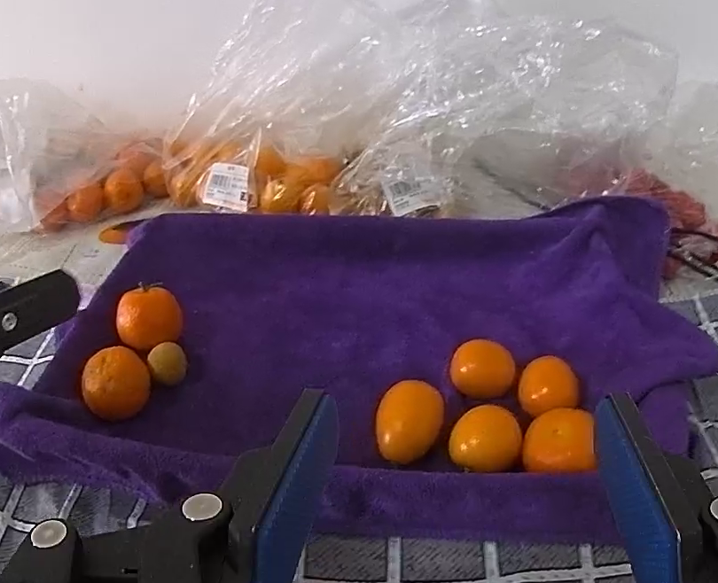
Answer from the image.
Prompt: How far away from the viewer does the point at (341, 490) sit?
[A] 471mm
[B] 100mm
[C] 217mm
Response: [C] 217mm

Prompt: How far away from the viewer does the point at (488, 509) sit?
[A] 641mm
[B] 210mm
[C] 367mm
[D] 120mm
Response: [B] 210mm

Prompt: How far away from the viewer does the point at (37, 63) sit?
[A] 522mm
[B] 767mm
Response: [A] 522mm

